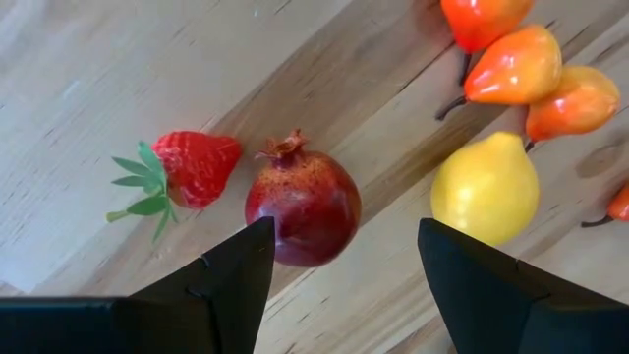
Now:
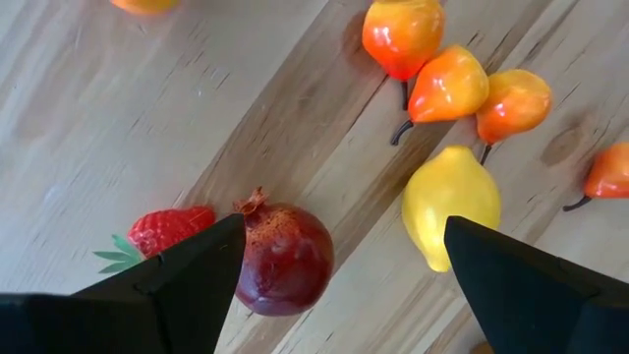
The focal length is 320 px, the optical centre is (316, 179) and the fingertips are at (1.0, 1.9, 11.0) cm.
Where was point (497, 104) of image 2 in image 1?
[558, 99]
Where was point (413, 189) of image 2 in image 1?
[449, 170]
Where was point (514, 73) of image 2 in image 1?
[585, 70]
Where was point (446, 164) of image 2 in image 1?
[492, 150]
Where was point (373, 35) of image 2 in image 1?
out of view
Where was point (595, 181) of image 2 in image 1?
[622, 203]
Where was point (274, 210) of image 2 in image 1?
[311, 156]
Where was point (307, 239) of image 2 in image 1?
[342, 191]
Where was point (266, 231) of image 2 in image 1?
[301, 174]
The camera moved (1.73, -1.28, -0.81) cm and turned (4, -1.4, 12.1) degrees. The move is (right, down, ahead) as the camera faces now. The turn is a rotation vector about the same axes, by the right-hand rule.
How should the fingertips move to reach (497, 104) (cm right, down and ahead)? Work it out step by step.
Match in image 1: (558, 99)
Lens distortion: small
With the camera's turn undone = (558, 99) rotated by (-4, 1.4, -12.1) degrees = (545, 72)
Shift in x = 545 - 497 = 48 px
Pixels from centre = 545 - 316 = 229 px
Depth = (focal length * move right - pixels from centre * move ahead) / shift = (320 * 1.73 - 229 * (-0.81)) / 48 = (553.6 - (-185.49)) / 48 = 739.09 / 48 = 15.4 cm
Right of the camera = (x - centre x) * depth / focal length = (497 - 316) * 15.4 / 320 = 8.7 cm
Down from the camera = (y - centre y) * depth / focal length = (104 - 179) * 15.4 / 320 = -3.6 cm
Offset = (right, down, depth) - fingertips = (8.7, -3.6, 15.4) - (1.0, 1.9, 11.0) = (7.7, -5.5, 4.4) cm
Between the fingers? no
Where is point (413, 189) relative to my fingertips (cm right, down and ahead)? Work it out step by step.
Match in image 1: (449, 170)
Lens distortion: small
With the camera's turn undone = (449, 170) rotated by (-4, 1.4, -12.1) degrees = (455, 163)
Shift in x = 455 - 413 = 42 px
Pixels from centre = 455 - 316 = 139 px
Depth = (focal length * move right - pixels from centre * move ahead) / shift = (320 * 1.73 - 139 * (-0.81)) / 42 = (553.6 - (-112.59)) / 42 = 666.19 / 42 = 15.9 cm
Right of the camera = (x - centre x) * depth / focal length = (413 - 316) * 15.9 / 320 = 4.8 cm
Down from the camera = (y - centre y) * depth / focal length = (189 - 179) * 15.9 / 320 = 0.5 cm
Offset = (right, down, depth) - fingertips = (4.8, 0.5, 15.9) - (1.0, 1.9, 11.0) = (3.8, -1.4, 4.9) cm
Between the fingers? no
